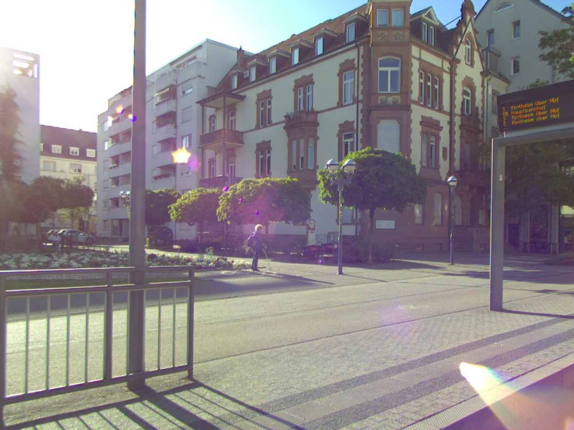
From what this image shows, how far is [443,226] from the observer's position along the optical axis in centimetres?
3247

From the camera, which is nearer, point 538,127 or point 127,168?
point 538,127

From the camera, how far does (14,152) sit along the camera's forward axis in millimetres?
46030

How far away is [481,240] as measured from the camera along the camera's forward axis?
32027 mm

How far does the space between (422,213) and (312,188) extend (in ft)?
26.3

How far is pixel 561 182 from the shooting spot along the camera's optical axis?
29.8m

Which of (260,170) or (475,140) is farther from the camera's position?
(260,170)

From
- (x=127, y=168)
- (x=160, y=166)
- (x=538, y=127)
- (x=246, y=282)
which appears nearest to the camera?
(x=538, y=127)

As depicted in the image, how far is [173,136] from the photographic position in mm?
50814

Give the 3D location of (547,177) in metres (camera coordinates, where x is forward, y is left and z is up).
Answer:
(30.83, -17.26, 2.41)

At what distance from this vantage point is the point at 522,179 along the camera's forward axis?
32.0 metres

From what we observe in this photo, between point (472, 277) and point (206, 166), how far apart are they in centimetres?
3478

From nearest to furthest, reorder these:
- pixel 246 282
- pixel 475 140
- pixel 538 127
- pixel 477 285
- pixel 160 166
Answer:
pixel 538 127
pixel 477 285
pixel 246 282
pixel 475 140
pixel 160 166

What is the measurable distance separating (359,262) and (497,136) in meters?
14.2

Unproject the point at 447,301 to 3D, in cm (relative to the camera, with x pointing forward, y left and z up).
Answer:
(856, -297, -155)

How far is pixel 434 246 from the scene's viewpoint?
31.5 m

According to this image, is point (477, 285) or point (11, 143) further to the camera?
point (11, 143)

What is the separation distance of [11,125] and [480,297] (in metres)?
48.0

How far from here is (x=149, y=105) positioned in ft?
12.5

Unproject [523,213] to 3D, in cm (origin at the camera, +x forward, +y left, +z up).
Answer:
(3201, -1628, 10)

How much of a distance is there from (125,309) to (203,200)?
24.3 meters

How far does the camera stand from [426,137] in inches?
1246

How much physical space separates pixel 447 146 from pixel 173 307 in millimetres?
28321
